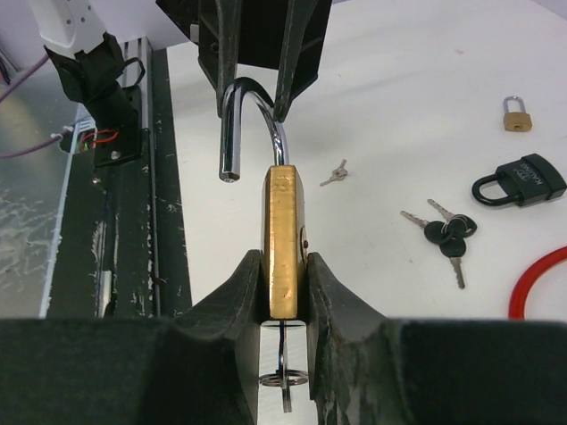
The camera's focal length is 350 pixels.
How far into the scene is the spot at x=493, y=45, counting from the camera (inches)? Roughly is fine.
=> 23 in
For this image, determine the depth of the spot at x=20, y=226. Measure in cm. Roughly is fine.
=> 47 cm
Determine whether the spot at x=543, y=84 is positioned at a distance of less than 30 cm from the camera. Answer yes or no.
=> no
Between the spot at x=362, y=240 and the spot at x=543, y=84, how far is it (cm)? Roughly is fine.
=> 39 cm
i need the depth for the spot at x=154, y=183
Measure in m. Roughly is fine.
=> 0.50 m
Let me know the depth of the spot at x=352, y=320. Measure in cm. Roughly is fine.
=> 8 cm
